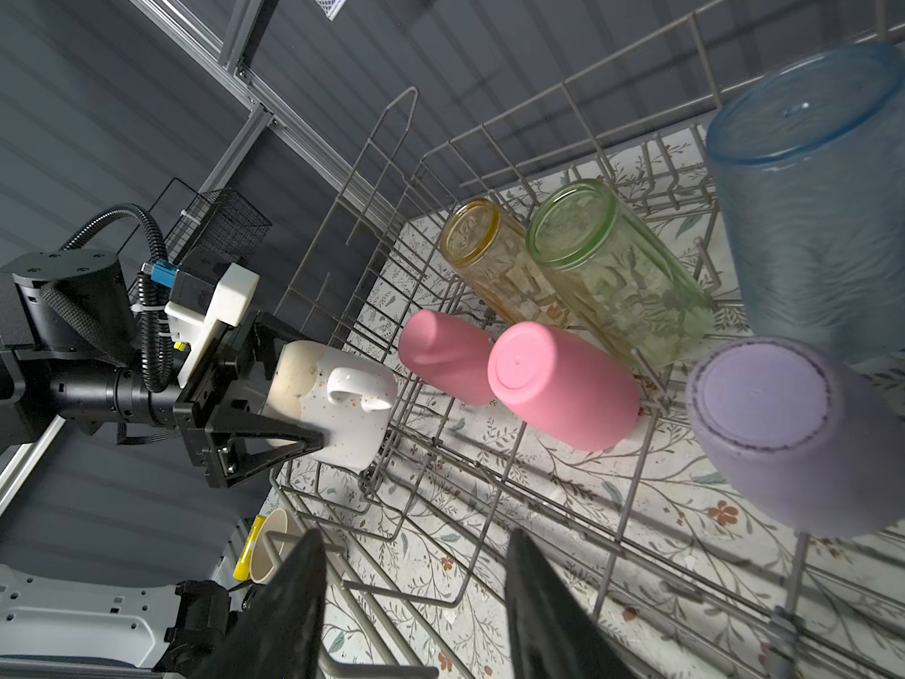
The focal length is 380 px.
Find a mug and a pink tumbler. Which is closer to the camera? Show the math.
Mug: at (331, 390), depth ≈ 28.5 cm
Pink tumbler: at (557, 380), depth ≈ 25.0 cm
Comparison: 25.0 < 28.5
Closer to the camera: pink tumbler
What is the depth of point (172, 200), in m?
0.715
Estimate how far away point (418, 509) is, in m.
0.463
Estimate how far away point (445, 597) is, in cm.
38.4
